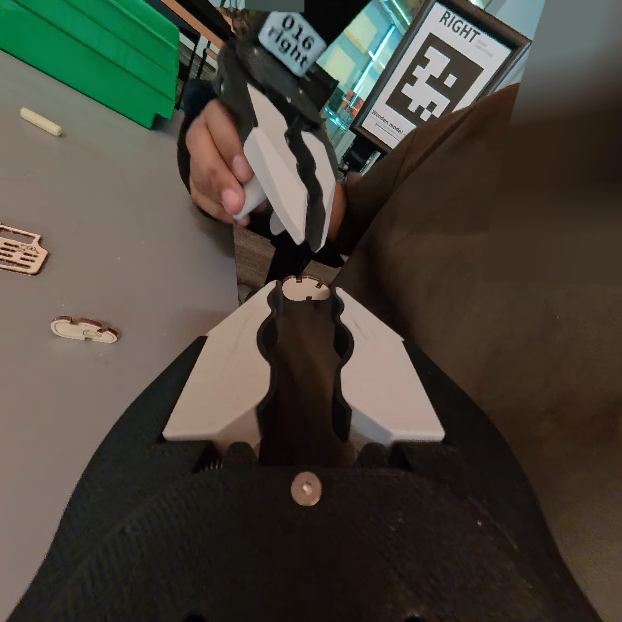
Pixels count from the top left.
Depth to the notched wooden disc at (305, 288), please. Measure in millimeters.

148 millimeters

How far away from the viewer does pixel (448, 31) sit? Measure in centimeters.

57.6 centimeters

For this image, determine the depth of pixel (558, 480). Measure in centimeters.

11.5 centimeters

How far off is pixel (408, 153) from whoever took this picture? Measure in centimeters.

29.7 centimeters

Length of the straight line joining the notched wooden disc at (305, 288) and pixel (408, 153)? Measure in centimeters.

25.1 centimeters

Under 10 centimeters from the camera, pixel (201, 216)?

no

